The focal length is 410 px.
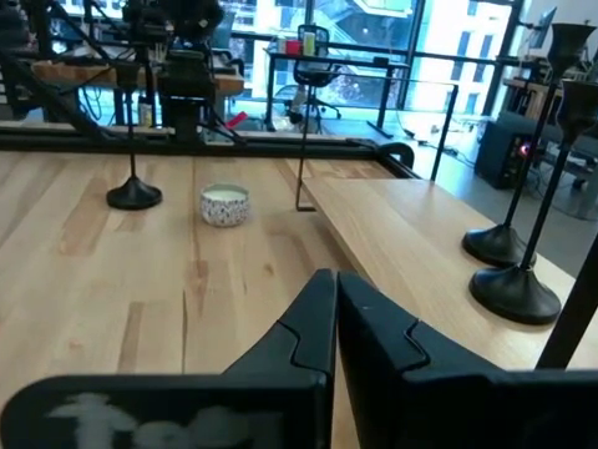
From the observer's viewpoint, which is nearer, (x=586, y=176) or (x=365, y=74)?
(x=586, y=176)

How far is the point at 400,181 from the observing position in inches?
22.63

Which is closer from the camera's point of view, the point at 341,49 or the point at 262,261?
the point at 262,261

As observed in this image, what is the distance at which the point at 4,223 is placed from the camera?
1.454 ft

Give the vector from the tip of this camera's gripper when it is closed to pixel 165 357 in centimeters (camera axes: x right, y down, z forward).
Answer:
(-11.1, 7.9, 18.9)

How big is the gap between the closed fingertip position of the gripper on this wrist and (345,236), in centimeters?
29.5

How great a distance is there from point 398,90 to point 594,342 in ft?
14.18

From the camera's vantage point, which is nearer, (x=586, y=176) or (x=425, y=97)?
(x=586, y=176)

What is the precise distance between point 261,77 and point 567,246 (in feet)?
9.57

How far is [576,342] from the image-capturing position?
157 millimetres

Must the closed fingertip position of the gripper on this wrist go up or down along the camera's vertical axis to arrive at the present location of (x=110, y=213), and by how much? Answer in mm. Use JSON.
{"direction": "up", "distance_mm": 31}

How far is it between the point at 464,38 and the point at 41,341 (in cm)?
474.5

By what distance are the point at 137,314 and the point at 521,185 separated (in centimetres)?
36.4

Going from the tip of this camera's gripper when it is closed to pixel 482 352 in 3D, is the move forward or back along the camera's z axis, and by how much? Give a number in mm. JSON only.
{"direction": "forward", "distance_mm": 162}

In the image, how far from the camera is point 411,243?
40.3cm

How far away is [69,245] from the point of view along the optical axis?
42.1cm

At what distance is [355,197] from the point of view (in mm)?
500

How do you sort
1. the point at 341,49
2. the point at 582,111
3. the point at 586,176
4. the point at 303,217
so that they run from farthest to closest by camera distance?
the point at 341,49 > the point at 586,176 > the point at 303,217 > the point at 582,111

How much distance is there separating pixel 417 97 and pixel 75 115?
13.644 ft

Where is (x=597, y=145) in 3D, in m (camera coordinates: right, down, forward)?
(2.401, -0.636, 3.178)

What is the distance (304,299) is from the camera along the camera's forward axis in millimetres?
86

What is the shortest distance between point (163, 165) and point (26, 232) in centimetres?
26.4

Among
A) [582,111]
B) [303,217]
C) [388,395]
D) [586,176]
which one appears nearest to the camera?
[388,395]

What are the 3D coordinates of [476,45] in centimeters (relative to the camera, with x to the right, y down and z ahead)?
(187.1, -188.1, 419.4)

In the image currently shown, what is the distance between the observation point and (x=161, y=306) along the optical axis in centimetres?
34.8

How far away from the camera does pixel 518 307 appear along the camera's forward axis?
0.997 feet

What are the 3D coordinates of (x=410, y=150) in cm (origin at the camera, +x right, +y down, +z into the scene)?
(22.2, -14.7, 79.9)
